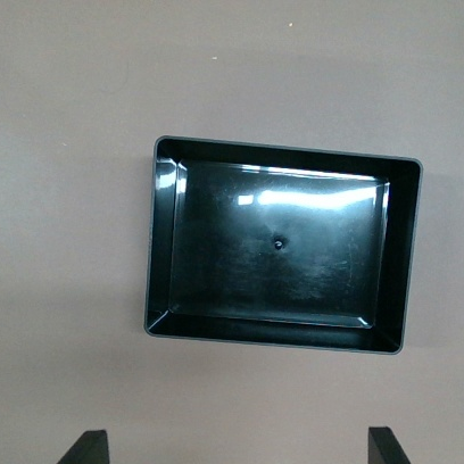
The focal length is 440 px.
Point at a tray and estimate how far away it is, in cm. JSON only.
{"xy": [281, 245], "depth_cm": 63.8}
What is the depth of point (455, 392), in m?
0.662
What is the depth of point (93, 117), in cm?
61.7
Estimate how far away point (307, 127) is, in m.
0.623
